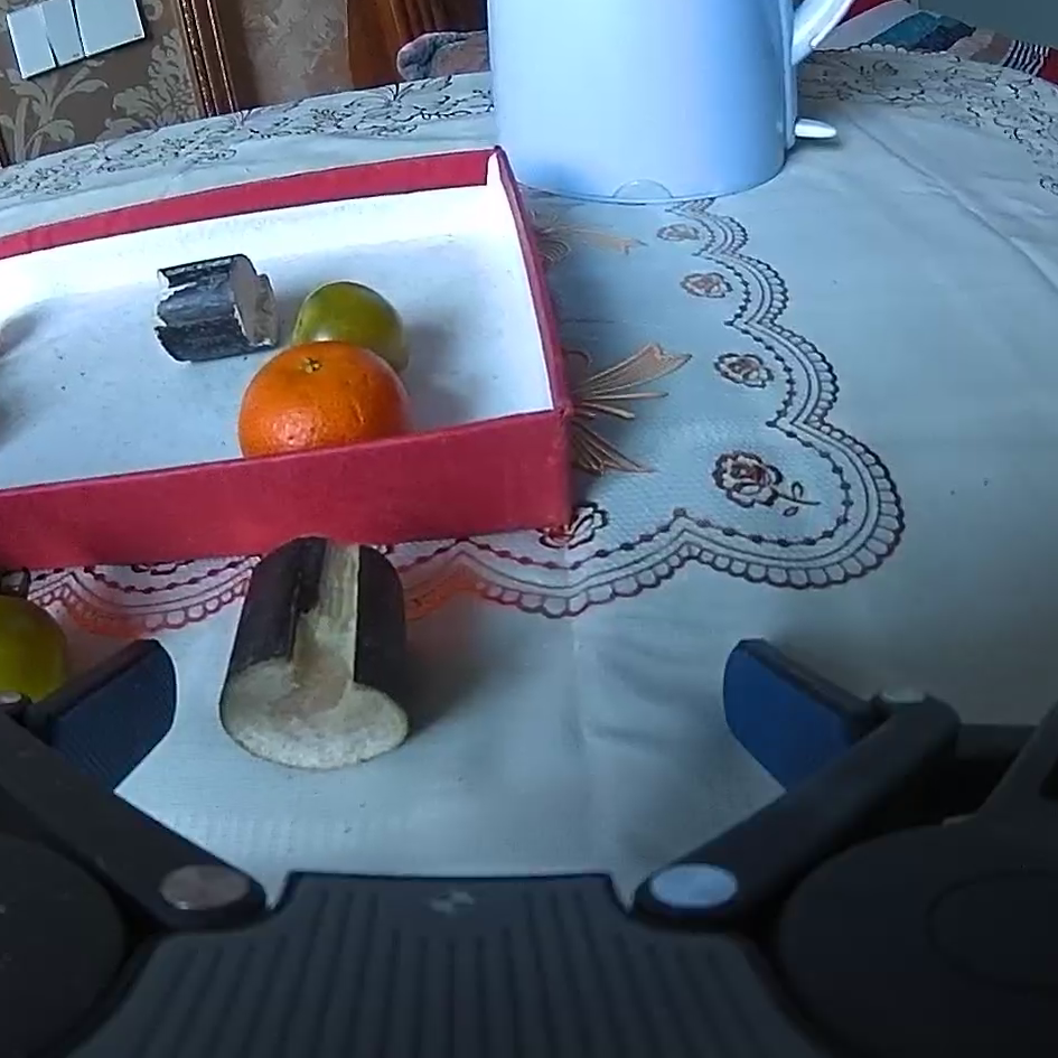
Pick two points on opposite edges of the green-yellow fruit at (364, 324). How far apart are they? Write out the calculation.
Physical size ≈ 3.1 cm
Opposite edges: (300, 307), (405, 335)
Apparent size = √((405 − 300)² + (335 − 307)²) = 109 px
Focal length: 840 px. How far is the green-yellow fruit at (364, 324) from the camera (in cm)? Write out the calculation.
Distance from the camera = focal length × physical size ÷ apparent size = 840 × 3.1 ÷ 109 = 23.9 cm
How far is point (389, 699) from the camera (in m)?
0.136
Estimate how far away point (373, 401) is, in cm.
19.9
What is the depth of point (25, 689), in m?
0.152
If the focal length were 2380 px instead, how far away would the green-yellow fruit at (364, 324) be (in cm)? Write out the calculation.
Distance from the camera = focal length × physical size ÷ apparent size = 2380 × 3.1 ÷ 109 = 67.7 cm
